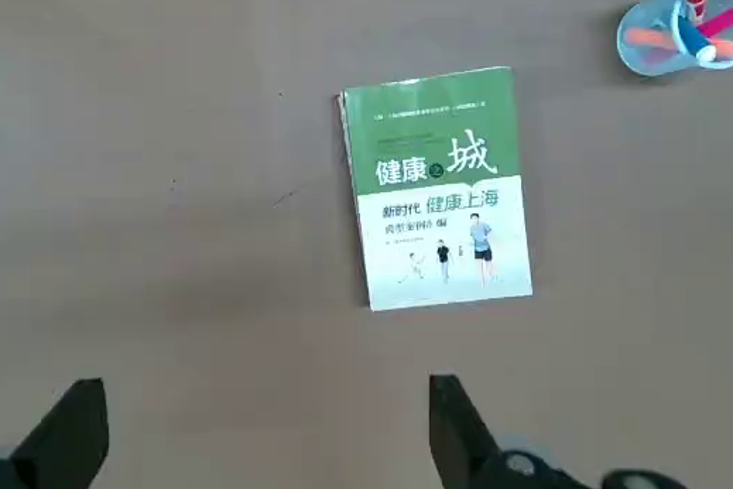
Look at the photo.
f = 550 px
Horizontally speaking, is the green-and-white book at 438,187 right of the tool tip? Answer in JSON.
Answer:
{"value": true}
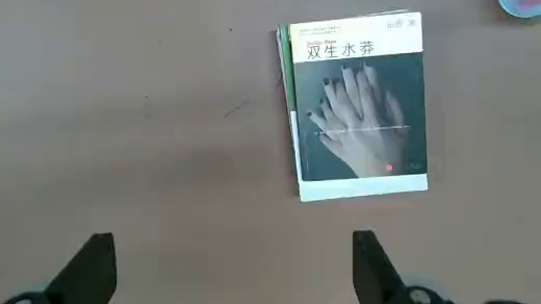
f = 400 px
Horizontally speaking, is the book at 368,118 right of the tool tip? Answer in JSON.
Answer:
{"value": true}
